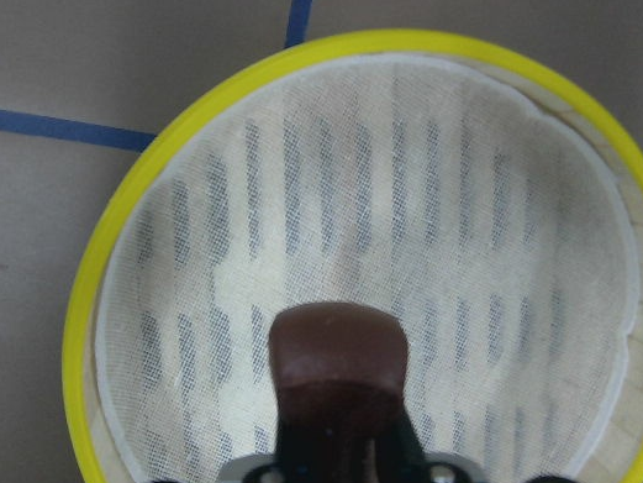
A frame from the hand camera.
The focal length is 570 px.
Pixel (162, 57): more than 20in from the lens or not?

no

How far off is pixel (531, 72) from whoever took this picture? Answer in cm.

19.2cm

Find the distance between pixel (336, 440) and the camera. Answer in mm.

128mm

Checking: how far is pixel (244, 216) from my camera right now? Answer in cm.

21.4cm

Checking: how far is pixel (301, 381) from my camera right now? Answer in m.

0.127m

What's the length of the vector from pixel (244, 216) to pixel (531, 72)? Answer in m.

0.112m

